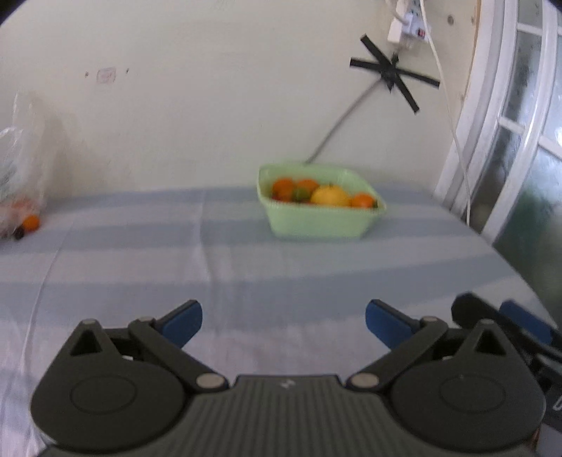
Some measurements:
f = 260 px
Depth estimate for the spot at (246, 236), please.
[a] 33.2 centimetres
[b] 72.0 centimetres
a
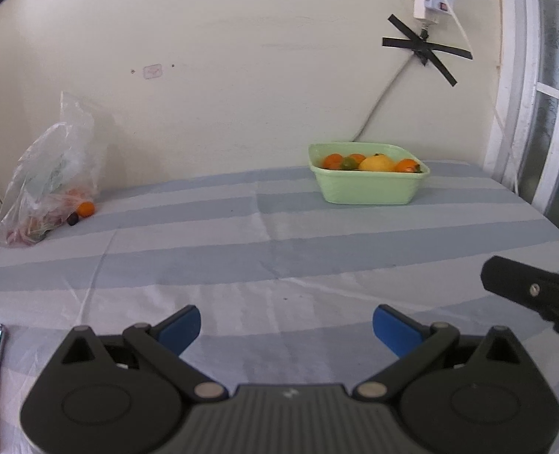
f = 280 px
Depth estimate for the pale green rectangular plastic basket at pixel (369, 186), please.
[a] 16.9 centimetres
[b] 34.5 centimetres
b
